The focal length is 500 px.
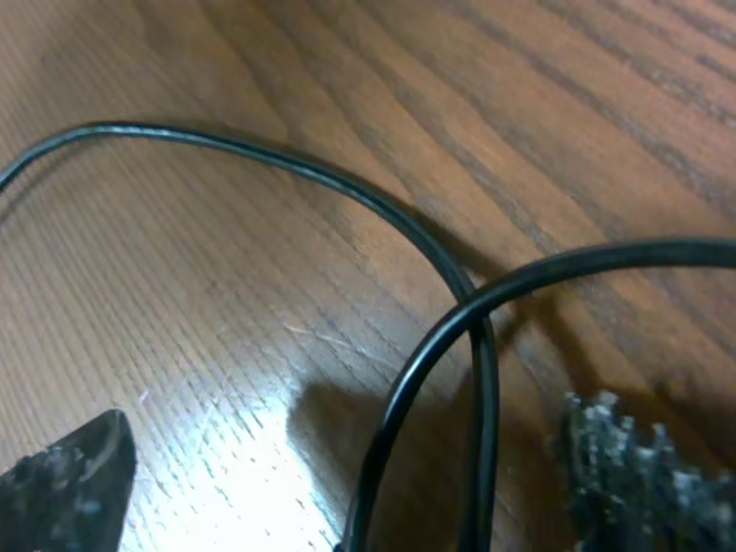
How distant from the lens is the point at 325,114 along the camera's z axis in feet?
0.45

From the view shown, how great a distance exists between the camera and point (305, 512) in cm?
11.7

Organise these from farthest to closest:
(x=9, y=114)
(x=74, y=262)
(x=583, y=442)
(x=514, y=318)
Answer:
(x=9, y=114) > (x=74, y=262) > (x=514, y=318) > (x=583, y=442)

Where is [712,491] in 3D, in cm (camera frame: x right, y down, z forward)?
(4.3, 2.7, 6.6)

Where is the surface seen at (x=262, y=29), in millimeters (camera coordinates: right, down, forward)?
(-33, -77, 152)

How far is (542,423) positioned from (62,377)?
0.14 m

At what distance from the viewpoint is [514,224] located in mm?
115

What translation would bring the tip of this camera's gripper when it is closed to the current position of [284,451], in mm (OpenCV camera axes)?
(-13, 9, 27)

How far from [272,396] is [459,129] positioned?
0.08 m

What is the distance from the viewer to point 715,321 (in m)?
0.10

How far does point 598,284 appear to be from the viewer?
107mm

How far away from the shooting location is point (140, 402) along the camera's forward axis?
0.14 metres

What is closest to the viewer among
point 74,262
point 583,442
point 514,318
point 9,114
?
point 583,442

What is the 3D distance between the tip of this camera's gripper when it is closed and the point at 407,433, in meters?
0.03

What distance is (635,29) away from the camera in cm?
11.6

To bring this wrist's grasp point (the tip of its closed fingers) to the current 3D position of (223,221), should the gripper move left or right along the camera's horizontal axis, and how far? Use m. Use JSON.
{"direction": "left", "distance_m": 0.035}

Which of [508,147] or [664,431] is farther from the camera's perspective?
[508,147]

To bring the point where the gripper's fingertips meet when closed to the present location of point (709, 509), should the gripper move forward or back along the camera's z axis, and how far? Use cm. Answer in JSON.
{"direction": "back", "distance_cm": 3.3}

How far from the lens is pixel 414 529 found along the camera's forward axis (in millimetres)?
109

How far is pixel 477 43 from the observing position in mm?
128

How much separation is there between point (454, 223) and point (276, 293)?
0.162ft

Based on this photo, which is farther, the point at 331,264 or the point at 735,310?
the point at 331,264

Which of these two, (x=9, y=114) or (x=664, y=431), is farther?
(x=9, y=114)

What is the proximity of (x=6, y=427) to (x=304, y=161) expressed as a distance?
5.19 inches

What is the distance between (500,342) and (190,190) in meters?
0.10

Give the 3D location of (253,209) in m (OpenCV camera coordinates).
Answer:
(-0.033, -0.019, 0.140)

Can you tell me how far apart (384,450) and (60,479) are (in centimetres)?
5.8
